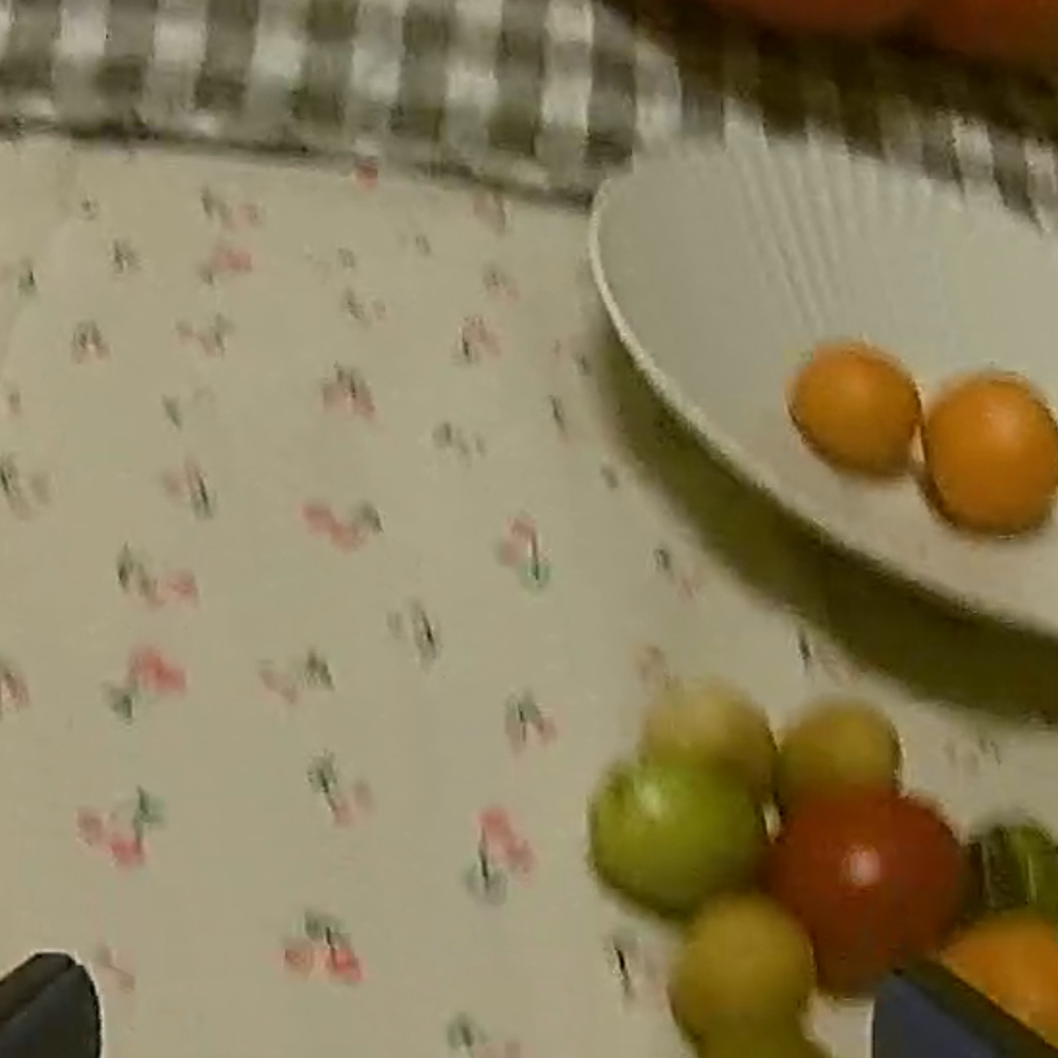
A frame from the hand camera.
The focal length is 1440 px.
Which side of the green fruit near x=681, y=839 needs a block so the red tomato near x=864, y=864 can't slide sideways into it, left or right, from the camera's view?

right

If the green fruit near x=681, y=839 slid into the red tomato near x=864, y=864, which way would the red tomato near x=864, y=864 get knocked from the camera's view, right or left?

right

